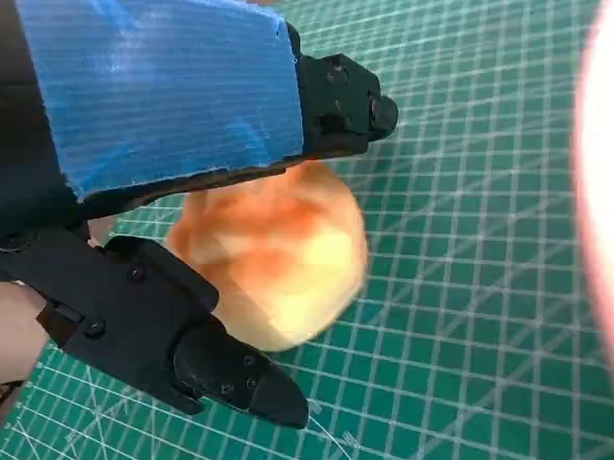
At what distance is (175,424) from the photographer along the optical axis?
0.520 ft

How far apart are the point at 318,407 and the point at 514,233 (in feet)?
0.300

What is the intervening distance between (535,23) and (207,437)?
23.1cm

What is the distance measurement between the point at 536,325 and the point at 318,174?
8.4 cm

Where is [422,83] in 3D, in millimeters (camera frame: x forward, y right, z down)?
(203, 57, -72)

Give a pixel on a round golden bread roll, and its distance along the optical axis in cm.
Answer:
(273,247), 12.9 cm

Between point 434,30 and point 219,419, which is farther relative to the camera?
point 434,30

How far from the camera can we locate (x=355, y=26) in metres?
0.254

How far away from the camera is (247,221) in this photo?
131 millimetres

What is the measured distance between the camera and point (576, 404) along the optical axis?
11.2cm

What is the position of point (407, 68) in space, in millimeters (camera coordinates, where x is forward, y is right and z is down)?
(214, 52, -84)

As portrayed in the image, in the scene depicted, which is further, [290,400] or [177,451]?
[177,451]

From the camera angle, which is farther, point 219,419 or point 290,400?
point 219,419

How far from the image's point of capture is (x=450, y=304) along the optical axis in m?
0.141

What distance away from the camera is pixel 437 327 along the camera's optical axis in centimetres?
13.8

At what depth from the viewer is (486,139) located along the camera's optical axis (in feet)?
0.559

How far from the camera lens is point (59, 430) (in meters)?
0.180

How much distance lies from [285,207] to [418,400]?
74 mm
